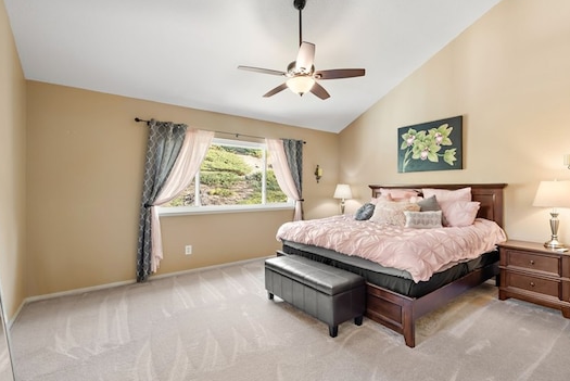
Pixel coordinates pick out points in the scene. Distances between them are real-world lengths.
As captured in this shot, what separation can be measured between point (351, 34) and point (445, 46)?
1682 millimetres

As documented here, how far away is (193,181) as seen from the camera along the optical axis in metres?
4.35

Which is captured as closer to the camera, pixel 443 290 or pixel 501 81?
pixel 443 290

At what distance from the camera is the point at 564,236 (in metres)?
2.90

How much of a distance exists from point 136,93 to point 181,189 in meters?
1.38

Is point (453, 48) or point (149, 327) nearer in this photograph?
point (149, 327)

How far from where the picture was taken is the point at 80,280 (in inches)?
138

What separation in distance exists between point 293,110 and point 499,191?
3194 mm

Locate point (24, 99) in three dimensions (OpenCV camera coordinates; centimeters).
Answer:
(-285, -101, 319)

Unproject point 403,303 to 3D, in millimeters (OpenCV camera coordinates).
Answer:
(956, 904, 2178)

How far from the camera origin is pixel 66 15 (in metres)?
2.57

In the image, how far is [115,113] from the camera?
3.68 m

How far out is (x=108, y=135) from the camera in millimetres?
3638

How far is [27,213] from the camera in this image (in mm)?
3263

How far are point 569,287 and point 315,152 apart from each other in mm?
4046

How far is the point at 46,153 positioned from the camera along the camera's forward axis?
10.9 feet

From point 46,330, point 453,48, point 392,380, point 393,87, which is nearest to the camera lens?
point 392,380

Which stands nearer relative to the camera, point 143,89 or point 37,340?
point 37,340

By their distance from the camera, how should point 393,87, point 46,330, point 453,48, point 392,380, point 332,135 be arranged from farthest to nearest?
point 332,135
point 393,87
point 453,48
point 46,330
point 392,380

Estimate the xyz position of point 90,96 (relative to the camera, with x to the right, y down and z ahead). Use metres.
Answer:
(-2.38, -1.17, 3.53)

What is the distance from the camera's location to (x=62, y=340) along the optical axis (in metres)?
2.42

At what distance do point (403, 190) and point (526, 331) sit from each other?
7.83 feet

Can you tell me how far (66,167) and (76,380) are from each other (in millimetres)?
2457
